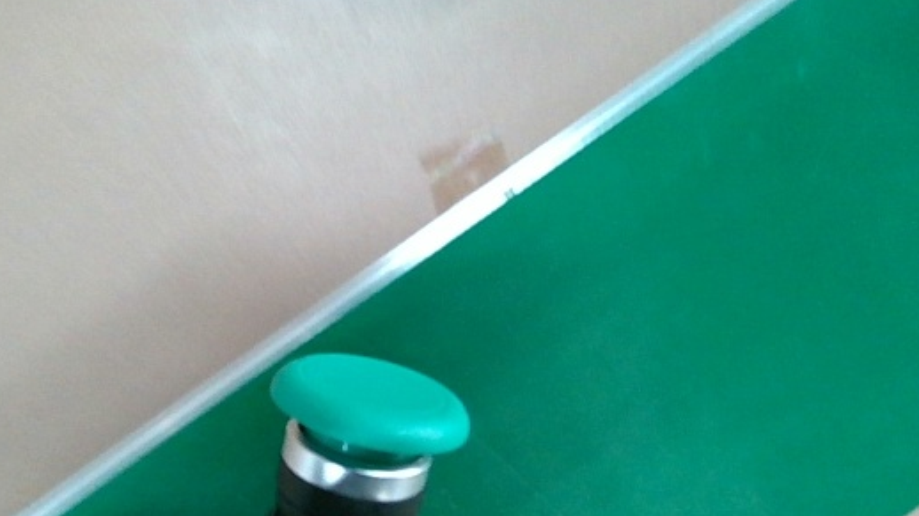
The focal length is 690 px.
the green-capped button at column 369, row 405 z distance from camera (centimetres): 13
